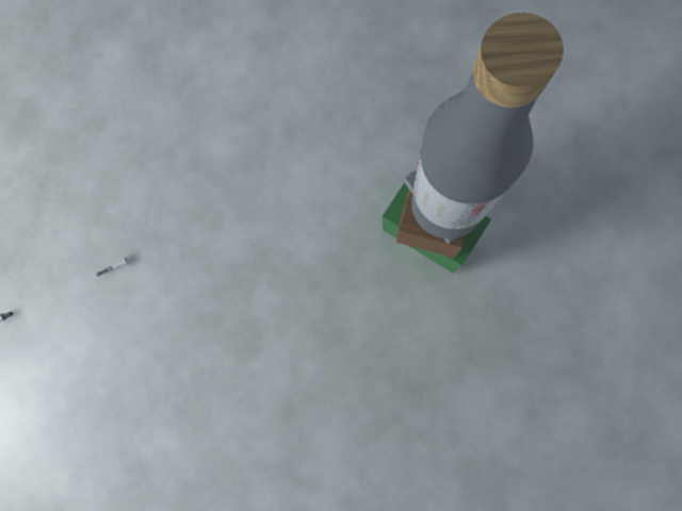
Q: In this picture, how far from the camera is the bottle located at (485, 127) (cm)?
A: 22.5 centimetres
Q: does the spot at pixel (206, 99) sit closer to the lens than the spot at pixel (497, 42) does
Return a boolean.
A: False
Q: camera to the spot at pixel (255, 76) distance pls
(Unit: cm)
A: 59.7 centimetres
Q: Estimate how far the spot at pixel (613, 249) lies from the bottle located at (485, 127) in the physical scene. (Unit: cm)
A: 38.2 centimetres
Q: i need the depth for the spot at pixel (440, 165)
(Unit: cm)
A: 27.1 centimetres
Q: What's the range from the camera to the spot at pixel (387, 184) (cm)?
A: 56.4 centimetres
